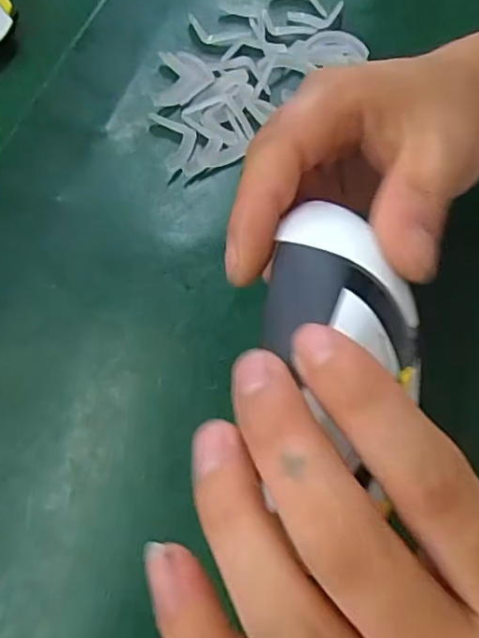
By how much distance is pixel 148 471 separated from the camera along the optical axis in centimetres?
26.6

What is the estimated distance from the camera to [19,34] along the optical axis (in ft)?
1.319

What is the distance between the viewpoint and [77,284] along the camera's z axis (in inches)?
11.96

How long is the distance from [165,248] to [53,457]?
0.382 ft

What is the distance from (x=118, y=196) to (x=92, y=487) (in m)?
0.156

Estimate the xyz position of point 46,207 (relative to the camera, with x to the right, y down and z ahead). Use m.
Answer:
(-0.105, -0.062, 0.325)

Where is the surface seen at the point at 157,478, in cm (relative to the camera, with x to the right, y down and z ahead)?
(-3.4, 6.7, 26.4)

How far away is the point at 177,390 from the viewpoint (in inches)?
11.08

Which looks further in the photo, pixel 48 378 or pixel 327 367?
pixel 48 378

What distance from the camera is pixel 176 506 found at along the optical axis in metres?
0.259

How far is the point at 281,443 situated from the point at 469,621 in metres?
0.061

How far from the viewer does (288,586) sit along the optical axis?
143mm

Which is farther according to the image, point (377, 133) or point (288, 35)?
point (288, 35)

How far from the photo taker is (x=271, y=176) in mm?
193

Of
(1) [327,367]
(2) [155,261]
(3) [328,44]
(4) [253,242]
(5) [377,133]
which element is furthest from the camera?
(3) [328,44]

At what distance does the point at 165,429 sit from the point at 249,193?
126 millimetres

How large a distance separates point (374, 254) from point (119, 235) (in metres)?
0.168

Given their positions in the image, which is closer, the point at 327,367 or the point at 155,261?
the point at 327,367

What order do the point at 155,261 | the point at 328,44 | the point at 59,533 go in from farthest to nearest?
1. the point at 328,44
2. the point at 155,261
3. the point at 59,533

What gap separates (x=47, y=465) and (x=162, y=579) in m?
0.125

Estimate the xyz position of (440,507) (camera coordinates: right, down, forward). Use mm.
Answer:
(48, 44, 143)

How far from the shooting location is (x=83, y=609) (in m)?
0.241

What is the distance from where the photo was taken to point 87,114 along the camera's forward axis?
1.173 ft
